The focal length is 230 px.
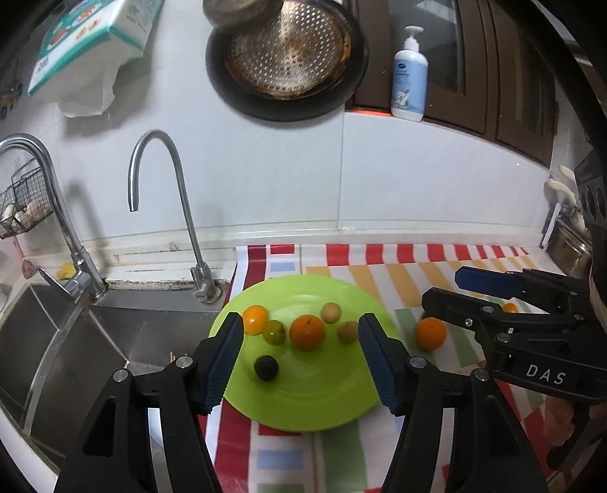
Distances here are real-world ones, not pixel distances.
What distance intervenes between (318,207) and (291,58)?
0.243m

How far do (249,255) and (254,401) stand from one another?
10.08 inches

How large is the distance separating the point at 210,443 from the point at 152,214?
38.4 centimetres

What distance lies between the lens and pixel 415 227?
1.372ft

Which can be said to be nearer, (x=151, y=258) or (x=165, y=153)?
(x=165, y=153)

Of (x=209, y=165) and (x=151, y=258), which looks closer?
(x=209, y=165)

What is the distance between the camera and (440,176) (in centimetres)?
36.0

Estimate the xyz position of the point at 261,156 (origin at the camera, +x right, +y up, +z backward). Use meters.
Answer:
(-0.061, 0.155, -0.332)

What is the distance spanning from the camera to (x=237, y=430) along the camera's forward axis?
6.88 inches

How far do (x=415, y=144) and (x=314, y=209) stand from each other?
212mm

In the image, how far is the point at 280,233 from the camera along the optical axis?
0.401 m

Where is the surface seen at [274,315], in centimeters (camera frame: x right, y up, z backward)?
(-3.5, -7.6, -29.9)

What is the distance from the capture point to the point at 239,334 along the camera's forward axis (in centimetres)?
11.0

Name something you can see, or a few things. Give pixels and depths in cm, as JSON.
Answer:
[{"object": "round lime-green plastic plate", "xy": [304, 410], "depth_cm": 18.7}]

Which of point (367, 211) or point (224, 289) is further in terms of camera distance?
point (367, 211)

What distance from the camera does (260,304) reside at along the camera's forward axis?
0.307 meters

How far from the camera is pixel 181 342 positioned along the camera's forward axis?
0.925 feet

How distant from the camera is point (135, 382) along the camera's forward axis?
0.201 feet
